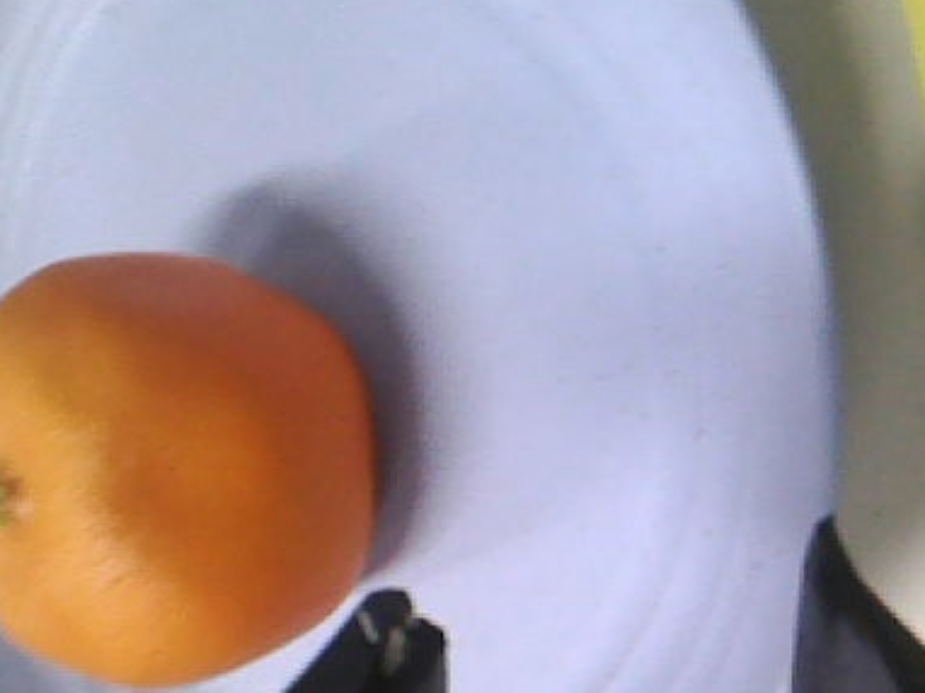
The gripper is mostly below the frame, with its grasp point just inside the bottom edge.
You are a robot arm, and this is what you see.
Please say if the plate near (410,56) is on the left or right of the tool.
Left for the plate near (410,56).
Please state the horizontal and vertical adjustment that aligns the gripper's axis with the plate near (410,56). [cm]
It's 3.6 centimetres to the left and 4.4 centimetres up in the gripper's frame.
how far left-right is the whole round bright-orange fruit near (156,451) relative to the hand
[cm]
I'd say 6.6 centimetres to the left.
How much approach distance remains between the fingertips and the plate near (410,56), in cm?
The plate near (410,56): 12.4 centimetres.
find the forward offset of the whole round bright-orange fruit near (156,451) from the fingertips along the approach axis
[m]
Something like 0.057 metres.
